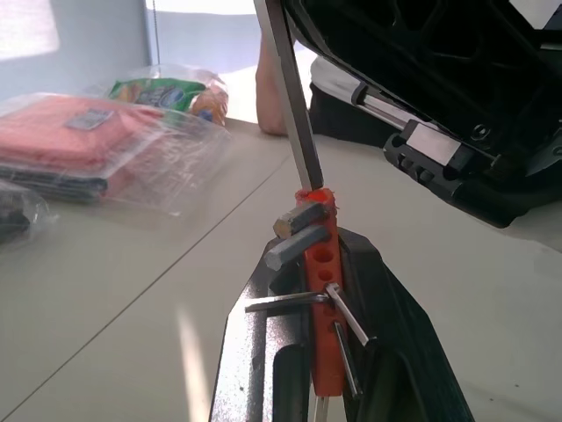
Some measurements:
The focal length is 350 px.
**what depth is the surface at (219,97) at
In centimeters, please. Leave out the unit.**
65.7

**Report the depth value at the surface at (356,317). In centimeters, please. Leave out the unit.**
6.3

**Would you say the surface at (327,55) is behind the surface at (212,214), depth-wise, from the camera's view? Yes or no?**
No

